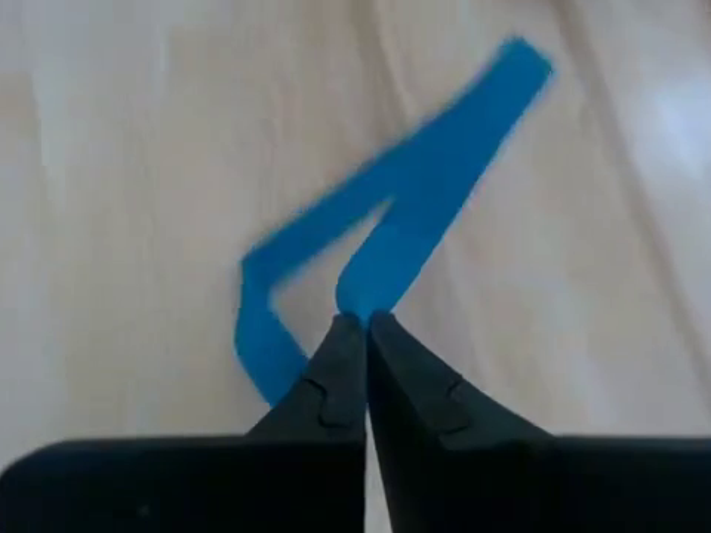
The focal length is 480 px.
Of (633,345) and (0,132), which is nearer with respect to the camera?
(0,132)

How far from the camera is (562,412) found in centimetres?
17.6

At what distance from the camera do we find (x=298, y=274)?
15.6 centimetres

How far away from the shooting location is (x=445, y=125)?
0.192 meters

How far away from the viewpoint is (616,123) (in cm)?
22.5

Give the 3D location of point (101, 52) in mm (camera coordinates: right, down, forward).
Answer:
(-85, -71, 154)

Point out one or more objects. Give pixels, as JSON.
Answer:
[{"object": "teal-blue rubber band", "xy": [399, 193]}]

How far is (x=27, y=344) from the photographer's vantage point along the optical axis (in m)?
0.125

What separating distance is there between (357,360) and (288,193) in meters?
0.094

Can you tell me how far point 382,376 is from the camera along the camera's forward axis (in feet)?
0.279

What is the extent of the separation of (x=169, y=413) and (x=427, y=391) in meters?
0.091

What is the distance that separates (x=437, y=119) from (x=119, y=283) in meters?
0.132

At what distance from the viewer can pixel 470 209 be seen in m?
0.186

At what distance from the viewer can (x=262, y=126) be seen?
0.545 ft

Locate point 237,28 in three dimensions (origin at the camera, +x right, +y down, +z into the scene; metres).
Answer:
(-0.043, -0.087, 0.173)

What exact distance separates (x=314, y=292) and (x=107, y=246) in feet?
0.214

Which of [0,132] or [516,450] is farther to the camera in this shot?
[0,132]

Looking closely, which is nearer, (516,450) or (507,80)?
(516,450)
